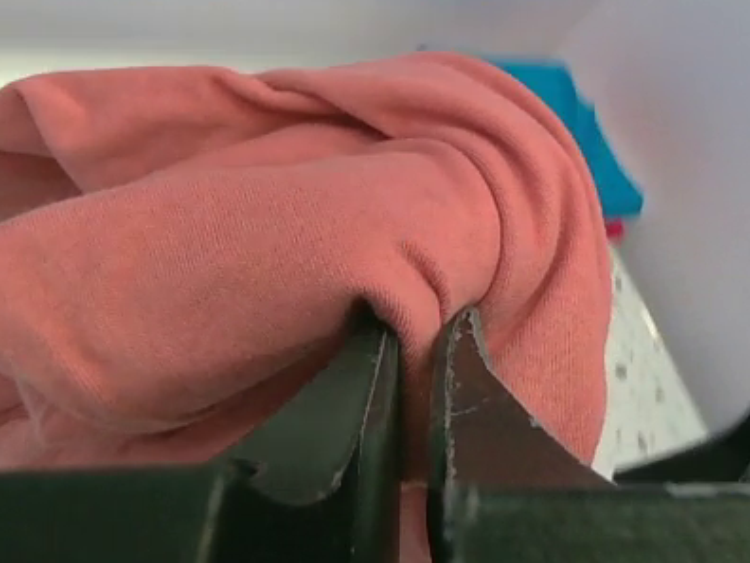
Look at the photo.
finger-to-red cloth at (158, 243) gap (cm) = 5
